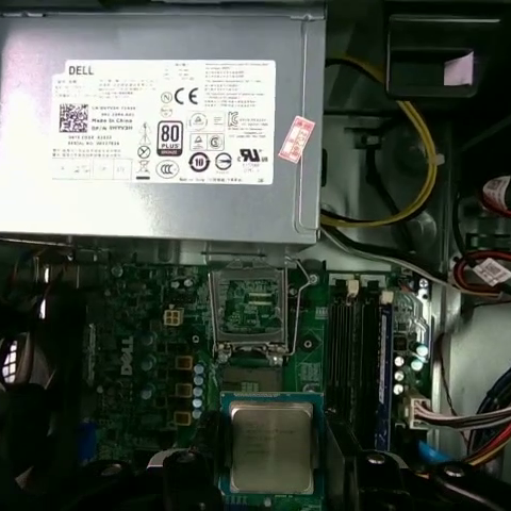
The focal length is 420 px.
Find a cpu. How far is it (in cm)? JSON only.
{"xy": [269, 448], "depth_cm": 15.1}
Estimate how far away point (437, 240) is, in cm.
28.7
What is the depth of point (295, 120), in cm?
14.1
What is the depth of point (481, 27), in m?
0.139
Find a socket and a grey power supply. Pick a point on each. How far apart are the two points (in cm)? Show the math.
Socket: at (248, 309), depth ≈ 28.2 cm
Grey power supply: at (132, 118), depth ≈ 14.3 cm
Offset in the image plane ≈ 9.0 cm
Depth offset = 28.2 - 14.3 = 13.9 cm
Total distance = sqrt(offset in the image plane^2 + depth offset^2) = sqrt(9.0^2 + 13.9^2) = 16.6 cm
